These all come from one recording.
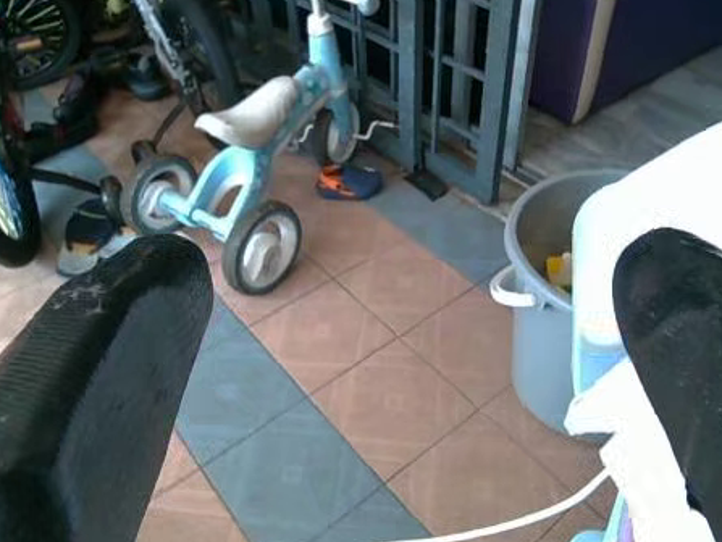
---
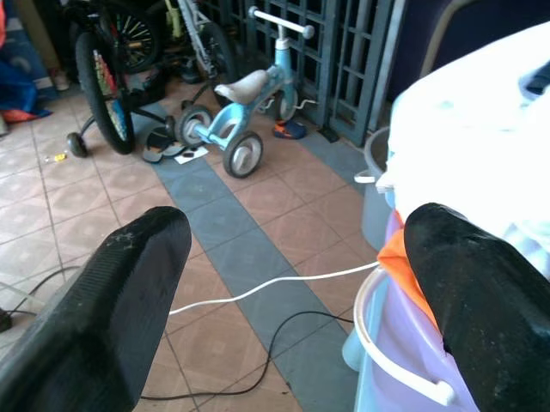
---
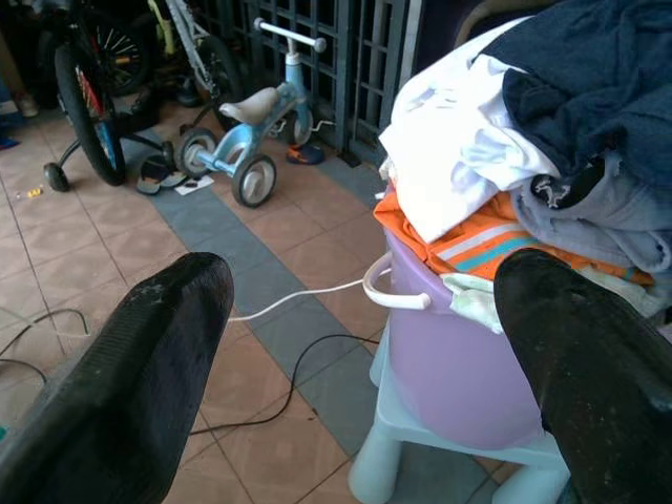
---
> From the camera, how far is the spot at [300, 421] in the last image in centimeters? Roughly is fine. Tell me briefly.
That's 91 cm.
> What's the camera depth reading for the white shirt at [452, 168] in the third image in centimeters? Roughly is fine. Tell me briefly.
I'd say 36 cm.
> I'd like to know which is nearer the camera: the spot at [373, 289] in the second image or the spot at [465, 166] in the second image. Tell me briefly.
Looks like the spot at [465, 166] in the second image.
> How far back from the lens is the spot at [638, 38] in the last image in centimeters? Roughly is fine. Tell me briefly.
Depth: 33 cm.
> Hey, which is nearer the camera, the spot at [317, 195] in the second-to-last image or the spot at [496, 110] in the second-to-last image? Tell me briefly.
I'd say the spot at [496, 110] in the second-to-last image.
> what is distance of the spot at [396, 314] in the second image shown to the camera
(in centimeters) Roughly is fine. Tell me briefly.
Roughly 28 cm from the viewpoint.
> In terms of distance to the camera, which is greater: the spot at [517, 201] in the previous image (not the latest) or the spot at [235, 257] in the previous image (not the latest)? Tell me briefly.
The spot at [235, 257] in the previous image (not the latest) is further.
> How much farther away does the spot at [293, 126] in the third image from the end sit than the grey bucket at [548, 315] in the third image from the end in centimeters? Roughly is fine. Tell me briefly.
Roughly 47 cm.
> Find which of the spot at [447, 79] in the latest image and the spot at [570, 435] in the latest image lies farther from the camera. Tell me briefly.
Looks like the spot at [447, 79] in the latest image.
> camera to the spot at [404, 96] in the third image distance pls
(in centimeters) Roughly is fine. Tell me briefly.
About 56 cm.
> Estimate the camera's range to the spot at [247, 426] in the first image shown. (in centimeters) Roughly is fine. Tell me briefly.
That's 103 cm.
